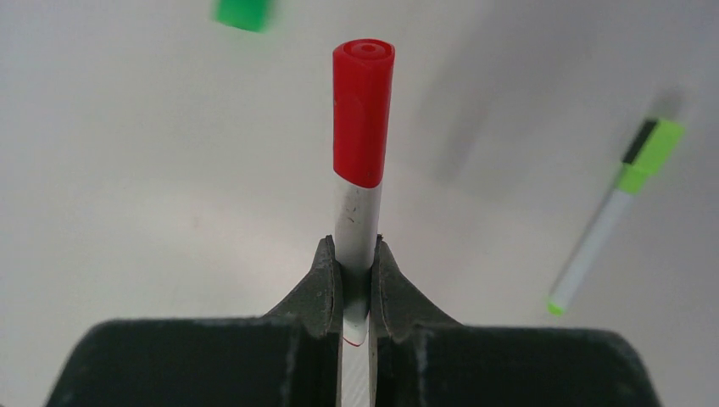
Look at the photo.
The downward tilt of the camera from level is 73 degrees.
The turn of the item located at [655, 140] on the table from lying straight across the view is 70 degrees.
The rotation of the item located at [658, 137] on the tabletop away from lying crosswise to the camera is 68 degrees.
